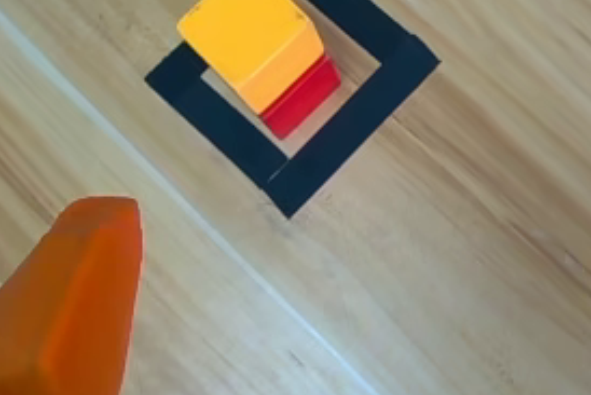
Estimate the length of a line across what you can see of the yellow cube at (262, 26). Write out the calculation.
Real size ≈ 4.0 cm
Edge pixels: (215, 72), (290, 0)
Size in the image = √((290 − 215)² + (72 − 0)²) = 104 px
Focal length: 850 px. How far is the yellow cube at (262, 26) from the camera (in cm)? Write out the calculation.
Distance = focal length × real size / size in the image = 850 × 4.0 / 104 = 32.7 cm
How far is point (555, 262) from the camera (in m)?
0.373
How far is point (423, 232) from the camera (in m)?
0.383
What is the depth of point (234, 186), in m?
0.399
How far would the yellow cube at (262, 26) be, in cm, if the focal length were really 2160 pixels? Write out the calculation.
Distance = focal length × real size / size in the image = 2160 × 4.0 / 104 = 83.1 cm
